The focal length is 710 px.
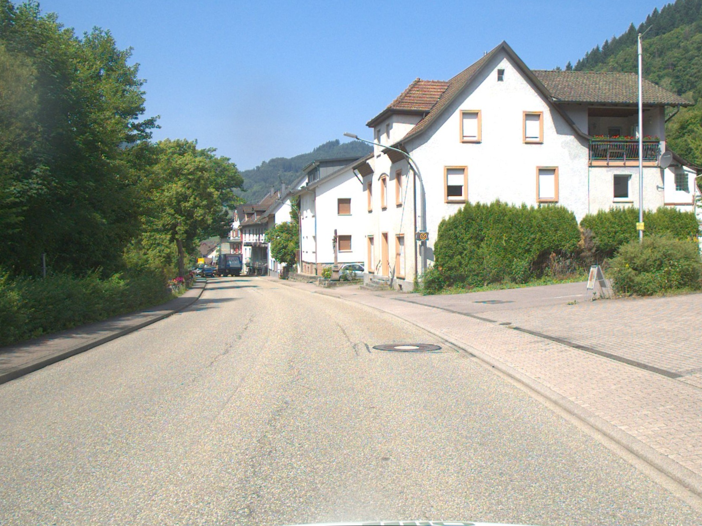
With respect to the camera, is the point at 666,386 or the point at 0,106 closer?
the point at 666,386

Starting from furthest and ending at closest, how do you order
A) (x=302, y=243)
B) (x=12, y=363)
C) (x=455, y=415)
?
1. (x=302, y=243)
2. (x=12, y=363)
3. (x=455, y=415)

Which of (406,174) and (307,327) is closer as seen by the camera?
(307,327)

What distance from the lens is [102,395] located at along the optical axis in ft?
28.8

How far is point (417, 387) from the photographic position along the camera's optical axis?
28.7 feet

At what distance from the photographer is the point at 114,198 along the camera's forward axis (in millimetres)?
25654

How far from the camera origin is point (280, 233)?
75.1 m

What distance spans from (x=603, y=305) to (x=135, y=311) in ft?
50.3

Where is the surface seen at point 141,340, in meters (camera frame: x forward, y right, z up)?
(15.47, -4.50, -1.60)

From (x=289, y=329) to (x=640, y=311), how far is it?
783 cm

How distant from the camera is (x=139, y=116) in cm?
3174

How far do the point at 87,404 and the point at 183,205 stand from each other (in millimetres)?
44909

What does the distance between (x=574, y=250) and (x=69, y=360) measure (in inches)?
956

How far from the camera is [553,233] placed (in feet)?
103

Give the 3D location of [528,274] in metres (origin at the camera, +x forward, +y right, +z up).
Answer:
(31.19, 7.91, -0.48)

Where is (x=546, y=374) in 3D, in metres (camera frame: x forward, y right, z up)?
(9.23, 2.57, -1.41)

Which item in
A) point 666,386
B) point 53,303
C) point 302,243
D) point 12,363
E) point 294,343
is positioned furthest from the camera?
point 302,243

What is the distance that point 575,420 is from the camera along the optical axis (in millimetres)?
6885

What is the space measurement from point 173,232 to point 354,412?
48216mm

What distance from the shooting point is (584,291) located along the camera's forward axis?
2407cm

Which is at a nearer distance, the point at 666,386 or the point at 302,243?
the point at 666,386

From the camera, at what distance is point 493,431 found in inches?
256

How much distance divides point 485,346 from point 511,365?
88.2 inches
